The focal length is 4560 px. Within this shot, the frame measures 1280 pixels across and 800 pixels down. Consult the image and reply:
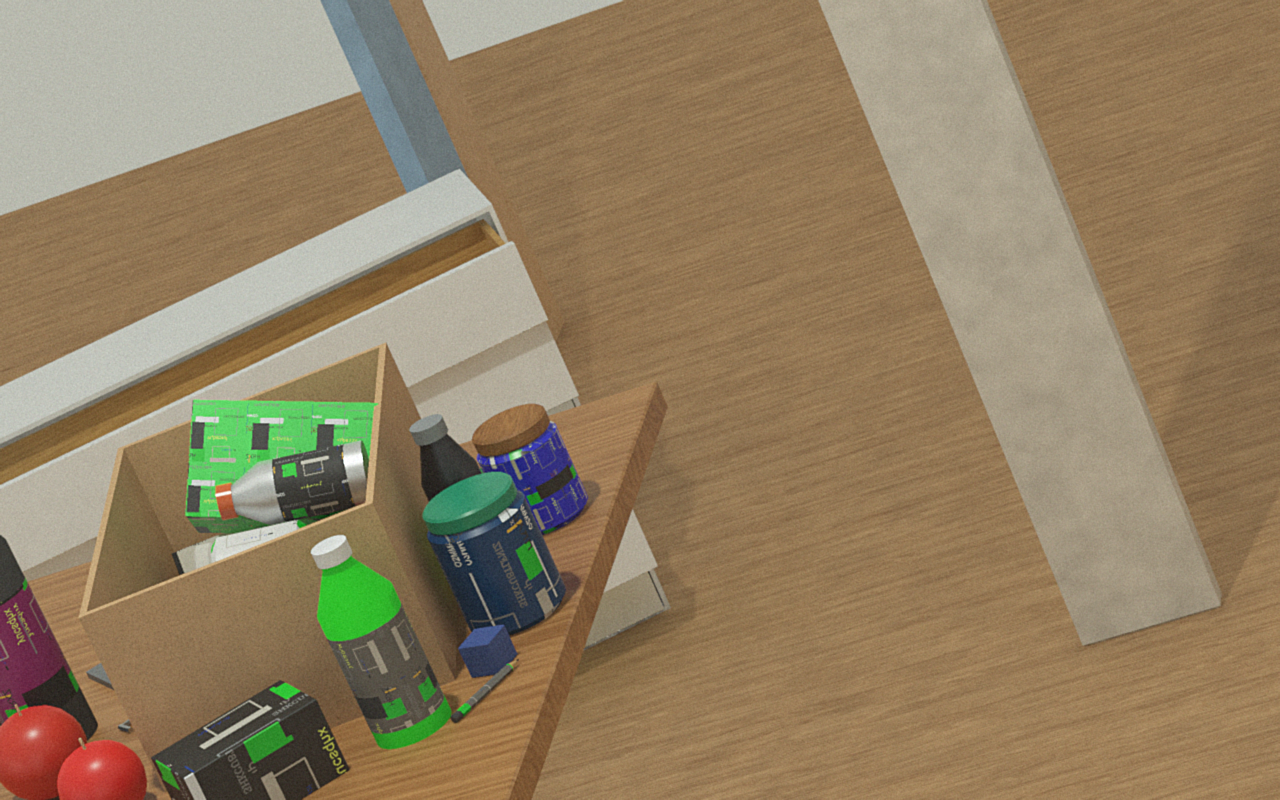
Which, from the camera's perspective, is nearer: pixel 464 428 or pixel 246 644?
pixel 246 644

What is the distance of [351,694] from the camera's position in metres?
3.733

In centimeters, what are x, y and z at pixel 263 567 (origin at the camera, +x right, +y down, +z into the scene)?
(-30.5, 13.6, 369.1)

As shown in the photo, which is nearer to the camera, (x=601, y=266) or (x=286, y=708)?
(x=286, y=708)

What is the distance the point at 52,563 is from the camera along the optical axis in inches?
213.62

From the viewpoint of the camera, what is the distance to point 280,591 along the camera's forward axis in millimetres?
3699

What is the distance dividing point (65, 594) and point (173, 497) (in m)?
0.272

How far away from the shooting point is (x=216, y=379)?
5.591 metres

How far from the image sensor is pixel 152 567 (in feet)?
13.079

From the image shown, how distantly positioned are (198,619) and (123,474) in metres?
0.341

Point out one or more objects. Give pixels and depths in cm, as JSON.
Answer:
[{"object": "jar", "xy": [533, 463], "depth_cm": 391.6}, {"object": "block", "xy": [487, 651], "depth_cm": 369.8}]

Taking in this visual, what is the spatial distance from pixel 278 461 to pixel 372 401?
0.227 metres

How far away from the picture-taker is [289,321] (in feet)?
18.351

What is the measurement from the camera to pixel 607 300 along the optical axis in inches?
272.74

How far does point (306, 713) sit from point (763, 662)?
191.9cm

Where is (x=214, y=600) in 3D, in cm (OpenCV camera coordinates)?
(-34.5, 16.3, 370.1)

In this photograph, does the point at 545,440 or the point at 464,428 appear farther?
the point at 464,428

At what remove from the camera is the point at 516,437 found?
3909 millimetres
